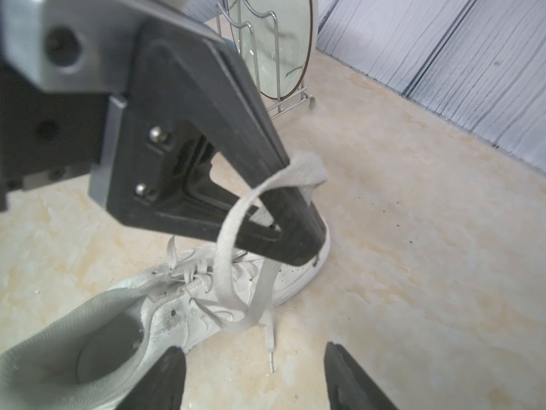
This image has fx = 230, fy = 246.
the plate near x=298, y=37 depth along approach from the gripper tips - 266 millimetres
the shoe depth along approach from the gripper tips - 37 millimetres
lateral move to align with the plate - 47 millimetres right
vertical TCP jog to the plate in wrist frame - 144 millimetres up
